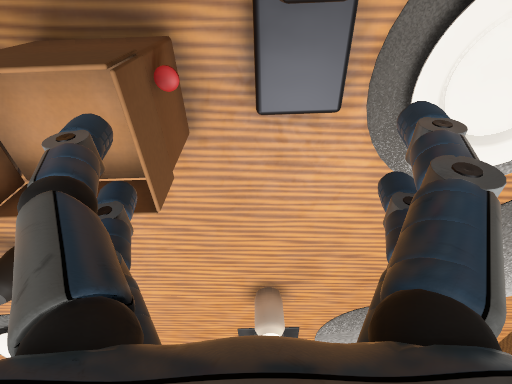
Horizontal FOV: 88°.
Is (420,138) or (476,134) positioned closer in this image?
(420,138)

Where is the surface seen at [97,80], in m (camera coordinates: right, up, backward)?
(-0.144, 0.102, -0.242)

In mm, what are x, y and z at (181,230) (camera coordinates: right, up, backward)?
(-148, -76, -527)

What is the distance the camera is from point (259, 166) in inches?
17.30

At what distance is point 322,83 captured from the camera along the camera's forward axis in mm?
318

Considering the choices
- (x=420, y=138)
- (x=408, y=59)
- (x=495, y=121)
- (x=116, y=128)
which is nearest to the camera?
(x=420, y=138)

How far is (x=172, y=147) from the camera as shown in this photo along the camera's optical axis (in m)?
0.315

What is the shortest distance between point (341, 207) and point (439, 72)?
0.823 ft

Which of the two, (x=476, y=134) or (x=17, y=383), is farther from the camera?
(x=476, y=134)

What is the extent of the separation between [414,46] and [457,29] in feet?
0.141

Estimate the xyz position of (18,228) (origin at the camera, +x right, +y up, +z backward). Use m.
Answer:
(-0.056, -0.009, -0.063)

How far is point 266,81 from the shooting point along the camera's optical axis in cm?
31.6

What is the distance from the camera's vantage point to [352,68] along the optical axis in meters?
0.350

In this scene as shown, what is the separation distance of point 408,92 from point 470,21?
0.091 metres

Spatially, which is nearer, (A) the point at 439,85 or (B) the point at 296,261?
(A) the point at 439,85

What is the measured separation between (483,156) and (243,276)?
500mm

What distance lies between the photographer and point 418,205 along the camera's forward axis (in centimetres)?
6.7

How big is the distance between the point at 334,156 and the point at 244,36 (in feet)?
0.720

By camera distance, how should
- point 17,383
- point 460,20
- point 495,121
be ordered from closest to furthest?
point 17,383 → point 460,20 → point 495,121

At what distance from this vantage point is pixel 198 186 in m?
0.463

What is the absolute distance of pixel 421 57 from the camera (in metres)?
0.338

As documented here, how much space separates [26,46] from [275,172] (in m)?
0.346

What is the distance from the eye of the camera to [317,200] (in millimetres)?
484
